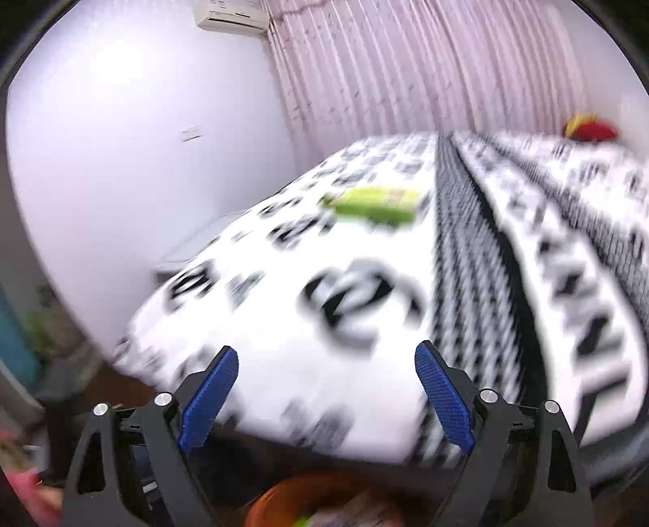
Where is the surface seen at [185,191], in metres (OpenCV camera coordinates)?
(-0.916, -0.584, 1.361)

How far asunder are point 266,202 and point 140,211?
1054 mm

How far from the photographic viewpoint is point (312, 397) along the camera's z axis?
17.9 centimetres

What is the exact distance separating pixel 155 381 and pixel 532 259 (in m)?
0.493

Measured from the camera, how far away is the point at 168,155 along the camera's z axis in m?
1.185

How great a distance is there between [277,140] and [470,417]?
2508 mm

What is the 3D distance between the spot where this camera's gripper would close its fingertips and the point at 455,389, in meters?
0.072

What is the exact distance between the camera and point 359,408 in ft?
0.531

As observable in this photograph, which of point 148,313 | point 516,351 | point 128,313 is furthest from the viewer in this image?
point 128,313

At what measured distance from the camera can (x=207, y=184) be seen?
150.4cm

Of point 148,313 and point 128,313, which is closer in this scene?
point 148,313

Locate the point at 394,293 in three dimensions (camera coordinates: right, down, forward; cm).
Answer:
(5.9, 1.0, 21.3)

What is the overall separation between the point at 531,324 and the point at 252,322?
0.831 ft

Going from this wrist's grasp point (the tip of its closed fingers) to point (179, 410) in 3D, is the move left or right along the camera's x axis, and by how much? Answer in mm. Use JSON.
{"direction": "left", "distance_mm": 48}

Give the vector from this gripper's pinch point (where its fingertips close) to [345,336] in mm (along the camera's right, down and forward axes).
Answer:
(14, 7, 67)

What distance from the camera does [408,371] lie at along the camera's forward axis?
6.35 inches

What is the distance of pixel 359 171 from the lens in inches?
26.11

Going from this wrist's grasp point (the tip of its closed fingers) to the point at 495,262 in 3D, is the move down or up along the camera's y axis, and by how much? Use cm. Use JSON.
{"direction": "up", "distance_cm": 5.5}

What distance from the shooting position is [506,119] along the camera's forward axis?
1370mm

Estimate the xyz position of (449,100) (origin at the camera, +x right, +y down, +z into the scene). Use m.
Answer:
(1.037, -1.534, 1.500)

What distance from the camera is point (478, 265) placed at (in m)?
0.210

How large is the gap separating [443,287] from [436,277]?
0.049ft

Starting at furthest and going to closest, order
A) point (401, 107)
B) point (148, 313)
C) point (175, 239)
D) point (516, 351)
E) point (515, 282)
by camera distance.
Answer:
point (401, 107) → point (175, 239) → point (148, 313) → point (515, 282) → point (516, 351)

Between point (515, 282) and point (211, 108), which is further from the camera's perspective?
point (211, 108)

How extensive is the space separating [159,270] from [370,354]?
4.409ft

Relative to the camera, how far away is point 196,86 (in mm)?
1189

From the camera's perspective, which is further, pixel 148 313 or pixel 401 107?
pixel 401 107
